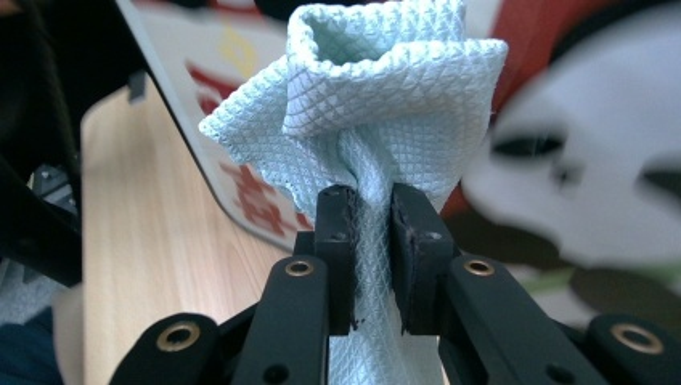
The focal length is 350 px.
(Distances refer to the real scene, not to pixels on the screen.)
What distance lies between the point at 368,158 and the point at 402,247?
0.025 m

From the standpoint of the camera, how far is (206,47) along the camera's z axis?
0.139m

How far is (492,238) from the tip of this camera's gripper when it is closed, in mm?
49

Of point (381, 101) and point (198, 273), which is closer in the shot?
point (381, 101)

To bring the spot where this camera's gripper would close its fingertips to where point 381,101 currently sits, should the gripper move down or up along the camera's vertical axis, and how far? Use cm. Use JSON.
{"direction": "up", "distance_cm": 2.6}

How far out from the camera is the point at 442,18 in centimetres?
7.1

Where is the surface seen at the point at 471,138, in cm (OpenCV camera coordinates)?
(3.1, -1.3, 8.1)

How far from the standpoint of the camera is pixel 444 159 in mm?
88

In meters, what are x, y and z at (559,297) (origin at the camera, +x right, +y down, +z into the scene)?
(0.081, 0.039, 0.127)

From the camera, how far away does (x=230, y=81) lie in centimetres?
14.6

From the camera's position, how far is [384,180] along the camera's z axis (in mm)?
92

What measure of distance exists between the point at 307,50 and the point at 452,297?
0.193ft

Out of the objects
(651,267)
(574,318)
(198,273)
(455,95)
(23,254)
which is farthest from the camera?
(23,254)

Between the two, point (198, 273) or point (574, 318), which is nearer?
point (574, 318)

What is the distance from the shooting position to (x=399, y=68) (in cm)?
7.1

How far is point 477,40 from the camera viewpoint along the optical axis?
0.224 feet

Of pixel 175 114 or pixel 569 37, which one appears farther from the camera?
pixel 175 114

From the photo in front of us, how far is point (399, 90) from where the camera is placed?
74 mm

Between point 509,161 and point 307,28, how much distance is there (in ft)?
0.221

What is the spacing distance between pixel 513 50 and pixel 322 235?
0.201 feet

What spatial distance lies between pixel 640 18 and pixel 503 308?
6.1cm

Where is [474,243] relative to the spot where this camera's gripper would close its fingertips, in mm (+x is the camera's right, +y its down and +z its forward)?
(41, 12, 16)

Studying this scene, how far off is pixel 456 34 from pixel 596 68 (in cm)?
3.2

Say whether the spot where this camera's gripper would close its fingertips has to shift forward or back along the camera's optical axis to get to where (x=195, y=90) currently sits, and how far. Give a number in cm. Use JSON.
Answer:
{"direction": "forward", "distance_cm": 5.2}

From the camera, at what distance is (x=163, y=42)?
0.152m

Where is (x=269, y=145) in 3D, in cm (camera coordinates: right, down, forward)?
(-1.9, -1.3, 9.5)

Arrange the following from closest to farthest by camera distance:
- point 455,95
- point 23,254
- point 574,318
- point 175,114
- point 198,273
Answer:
point 455,95
point 574,318
point 175,114
point 198,273
point 23,254
